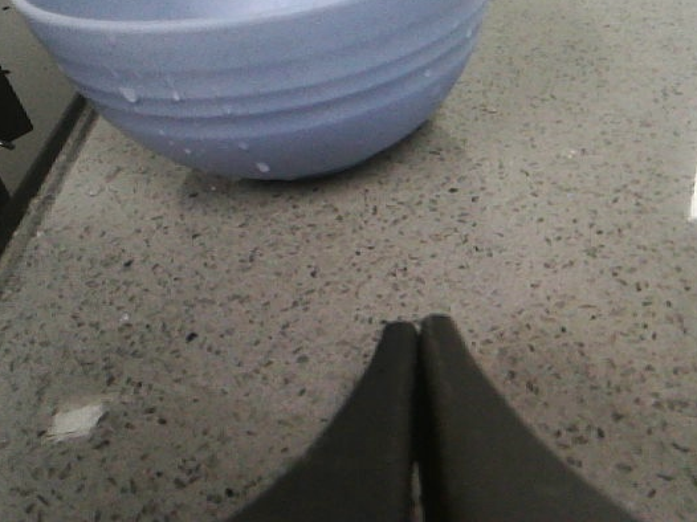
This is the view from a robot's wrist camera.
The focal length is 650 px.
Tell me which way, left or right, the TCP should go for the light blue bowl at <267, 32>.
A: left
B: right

A

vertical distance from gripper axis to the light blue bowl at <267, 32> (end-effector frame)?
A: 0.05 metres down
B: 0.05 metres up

B

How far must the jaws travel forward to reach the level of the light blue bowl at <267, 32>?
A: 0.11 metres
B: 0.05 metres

B

